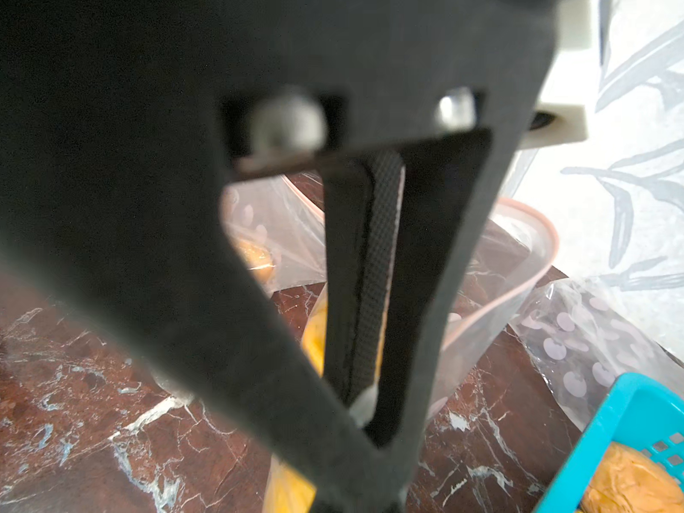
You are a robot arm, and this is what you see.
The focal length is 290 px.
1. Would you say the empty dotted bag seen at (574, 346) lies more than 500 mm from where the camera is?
No
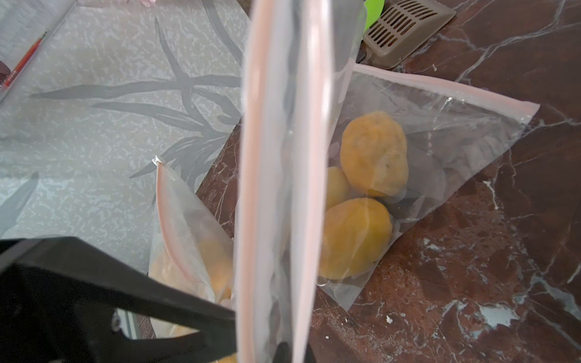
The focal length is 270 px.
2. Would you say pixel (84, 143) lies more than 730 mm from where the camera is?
No
